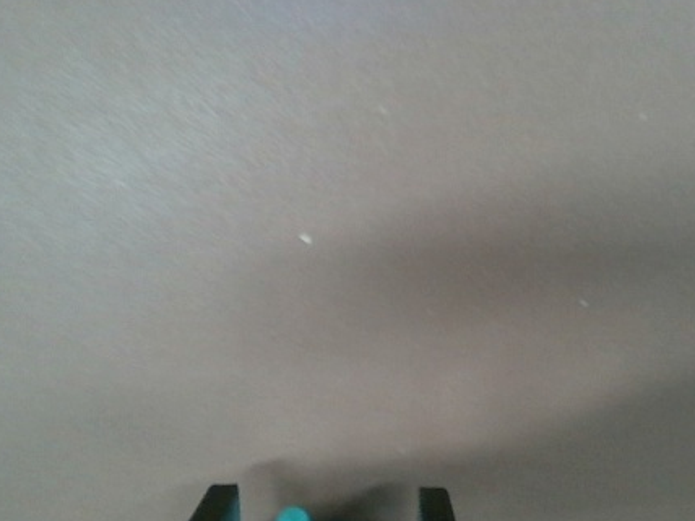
sensor-to-spot at (694, 224) distance (metres): 0.154
the spot at (218, 223) → the spot at (634, 340) length (metres): 0.111
sensor-to-spot at (116, 39) distance (metres): 0.162
the spot at (218, 223) depth value (metres): 0.164
the spot at (518, 4) range from camera (metres): 0.153
depth at the spot at (130, 278) (metres): 0.167
the spot at (634, 340) depth estimate (metres): 0.158
